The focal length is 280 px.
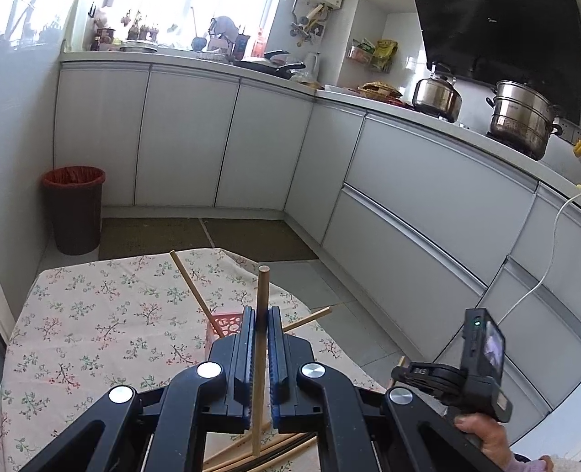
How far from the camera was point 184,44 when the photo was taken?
1.344 meters

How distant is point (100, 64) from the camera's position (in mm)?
760

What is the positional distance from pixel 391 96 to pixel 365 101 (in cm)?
49.6

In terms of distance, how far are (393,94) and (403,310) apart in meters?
1.132

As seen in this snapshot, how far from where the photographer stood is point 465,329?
24.9cm

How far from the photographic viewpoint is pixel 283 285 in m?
1.103

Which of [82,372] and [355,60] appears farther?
[355,60]

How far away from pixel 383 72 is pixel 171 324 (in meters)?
1.809

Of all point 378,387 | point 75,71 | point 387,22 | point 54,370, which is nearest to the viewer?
point 54,370

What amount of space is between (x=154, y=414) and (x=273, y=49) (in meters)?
1.950

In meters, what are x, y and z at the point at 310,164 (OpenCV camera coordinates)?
(0.102, -0.349, 1.354)

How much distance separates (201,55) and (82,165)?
0.937 m

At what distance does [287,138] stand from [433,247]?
88.2 centimetres

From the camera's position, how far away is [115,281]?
48.4cm

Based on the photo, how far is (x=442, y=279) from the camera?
2.540 feet

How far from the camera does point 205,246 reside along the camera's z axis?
1.188 meters

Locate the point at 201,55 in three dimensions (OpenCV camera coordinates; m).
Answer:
(-0.490, -1.065, 1.343)

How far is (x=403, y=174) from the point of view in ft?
2.956

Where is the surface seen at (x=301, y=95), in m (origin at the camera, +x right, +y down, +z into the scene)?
(0.068, -0.687, 1.263)

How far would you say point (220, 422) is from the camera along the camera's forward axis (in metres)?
0.065

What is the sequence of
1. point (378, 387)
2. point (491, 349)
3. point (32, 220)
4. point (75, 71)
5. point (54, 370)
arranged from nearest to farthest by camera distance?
point (491, 349) → point (54, 370) → point (378, 387) → point (32, 220) → point (75, 71)

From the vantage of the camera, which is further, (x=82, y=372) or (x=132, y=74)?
(x=132, y=74)

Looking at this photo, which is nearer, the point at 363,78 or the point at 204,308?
the point at 204,308
